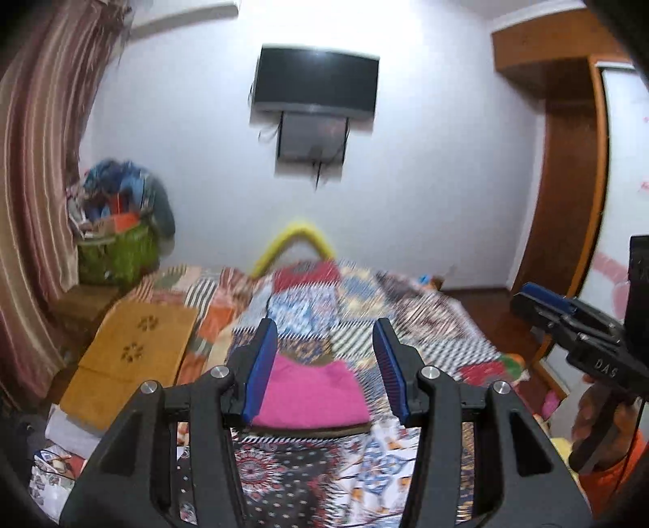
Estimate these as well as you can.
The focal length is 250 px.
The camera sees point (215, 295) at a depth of 93cm.
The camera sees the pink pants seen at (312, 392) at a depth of 42cm.
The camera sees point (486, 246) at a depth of 188cm.
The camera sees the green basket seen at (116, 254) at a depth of 100cm.
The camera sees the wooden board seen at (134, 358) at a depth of 49cm.
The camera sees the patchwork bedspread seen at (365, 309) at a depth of 75cm.
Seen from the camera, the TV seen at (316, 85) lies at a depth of 119cm.
